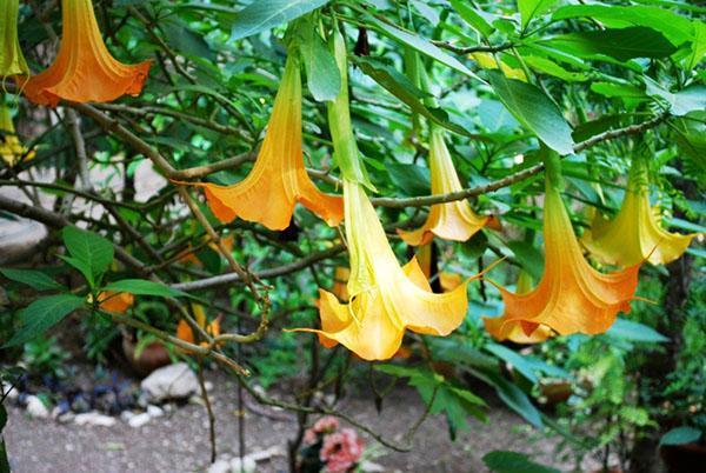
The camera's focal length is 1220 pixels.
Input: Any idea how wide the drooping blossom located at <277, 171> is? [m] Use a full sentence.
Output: The width across the drooping blossom located at <277, 171> works out to 0.141 meters.
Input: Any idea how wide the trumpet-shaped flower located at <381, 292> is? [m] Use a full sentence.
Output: The width across the trumpet-shaped flower located at <381, 292> works out to 0.159 meters.
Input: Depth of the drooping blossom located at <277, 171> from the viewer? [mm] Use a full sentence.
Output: The distance between the lens and the drooping blossom located at <277, 171> is 1175 millimeters.
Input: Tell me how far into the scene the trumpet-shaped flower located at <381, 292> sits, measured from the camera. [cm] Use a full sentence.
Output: Seen from the camera, the trumpet-shaped flower located at <381, 292> lies at a depth of 112.9 centimeters.
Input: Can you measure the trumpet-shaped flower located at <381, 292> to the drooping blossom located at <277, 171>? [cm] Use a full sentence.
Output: The direct distance between the trumpet-shaped flower located at <381, 292> and the drooping blossom located at <277, 171> works out to 15.9 centimeters.
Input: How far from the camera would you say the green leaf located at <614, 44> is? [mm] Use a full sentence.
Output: The camera is separated from the green leaf located at <614, 44> by 1168 millimeters.
